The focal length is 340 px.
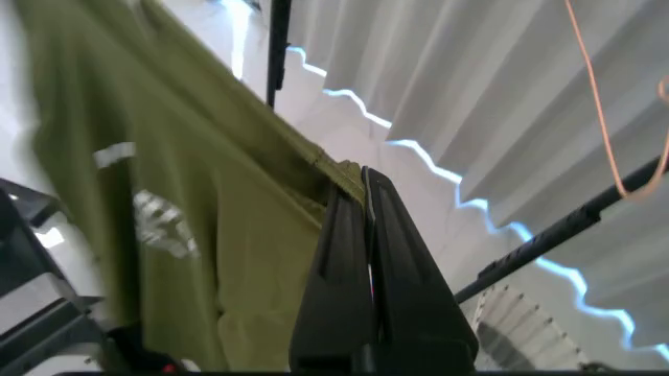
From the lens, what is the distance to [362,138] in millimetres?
1539

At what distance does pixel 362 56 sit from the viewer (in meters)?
1.511

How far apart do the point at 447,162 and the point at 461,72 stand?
0.389m

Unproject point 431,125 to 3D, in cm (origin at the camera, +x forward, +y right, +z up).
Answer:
(143.1, 42.1, 27.0)

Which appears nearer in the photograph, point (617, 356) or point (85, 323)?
point (85, 323)

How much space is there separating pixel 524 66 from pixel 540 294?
0.832 metres

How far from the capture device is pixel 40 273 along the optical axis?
20.08 inches

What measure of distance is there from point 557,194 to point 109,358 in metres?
1.325

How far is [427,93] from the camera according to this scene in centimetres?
134.1

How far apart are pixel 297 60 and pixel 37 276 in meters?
1.522

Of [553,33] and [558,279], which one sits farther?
[558,279]

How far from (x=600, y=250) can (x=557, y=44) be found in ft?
2.382

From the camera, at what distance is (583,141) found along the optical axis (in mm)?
1011

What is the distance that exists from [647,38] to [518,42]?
0.300m

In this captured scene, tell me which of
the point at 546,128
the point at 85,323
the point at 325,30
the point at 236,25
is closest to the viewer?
the point at 85,323

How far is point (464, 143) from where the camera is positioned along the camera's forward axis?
1.350 meters

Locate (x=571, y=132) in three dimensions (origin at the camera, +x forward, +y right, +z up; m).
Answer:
(1.035, 0.743, 0.178)

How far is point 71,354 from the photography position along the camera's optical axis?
0.474 meters

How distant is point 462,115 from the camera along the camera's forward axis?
4.217ft

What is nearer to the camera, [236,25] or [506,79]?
[506,79]

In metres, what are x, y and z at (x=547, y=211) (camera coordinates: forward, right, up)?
(1.237, 0.797, -0.082)

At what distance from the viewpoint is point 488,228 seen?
1.387 meters

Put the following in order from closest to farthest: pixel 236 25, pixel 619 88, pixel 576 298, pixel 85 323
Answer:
1. pixel 85 323
2. pixel 619 88
3. pixel 576 298
4. pixel 236 25
